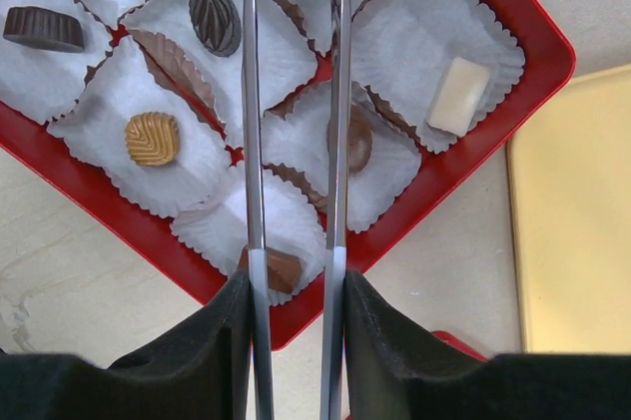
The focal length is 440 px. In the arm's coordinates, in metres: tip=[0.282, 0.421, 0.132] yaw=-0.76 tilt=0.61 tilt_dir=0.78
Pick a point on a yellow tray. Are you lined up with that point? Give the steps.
Yellow tray: at (614, 151)
Going straight down, the gripper lands at: (298, 209)
Gap right in the picture ≈ 0.184 m
Gap up in the picture ≈ 0.030 m
Picture right, in the arm's axes = (cos(yaw), sin(yaw)) = (cos(-0.76), sin(-0.76)) = (0.725, -0.689)
Picture up, in the arm's axes = (-sin(yaw), cos(yaw)) = (0.689, 0.725)
Move = gap right * picture right + gap up * picture up = 0.184 * (0.725, -0.689) + 0.030 * (0.689, 0.725) = (0.154, -0.105) m
New position = tip + move = (0.282, 0.421) + (0.154, -0.105) = (0.436, 0.316) m
Length of the move = sqrt(0.154^2 + (-0.105)^2) = 0.186 m
Lined up (within 0.02 m)? 0.186 >= 0.02, so no
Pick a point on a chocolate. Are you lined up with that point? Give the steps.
Chocolate: at (41, 28)
Going straight down, the gripper lands at: (298, 209)
Gap right in the picture ≈ -0.124 m
Gap up in the picture ≈ 0.094 m
Picture right, in the arm's axes = (cos(yaw), sin(yaw)) = (cos(-0.76), sin(-0.76)) = (0.725, -0.689)
Picture up, in the arm's axes = (-sin(yaw), cos(yaw)) = (0.689, 0.725)
Move = gap right * picture right + gap up * picture up = -0.124 * (0.725, -0.689) + 0.094 * (0.689, 0.725) = (-0.025, 0.154) m
New position = tip + move = (0.282, 0.421) + (-0.025, 0.154) = (0.257, 0.575) m
Length of the move = sqrt((-0.025)^2 + 0.154^2) = 0.156 m
Lined up (within 0.02 m)? 0.156 >= 0.02, so no
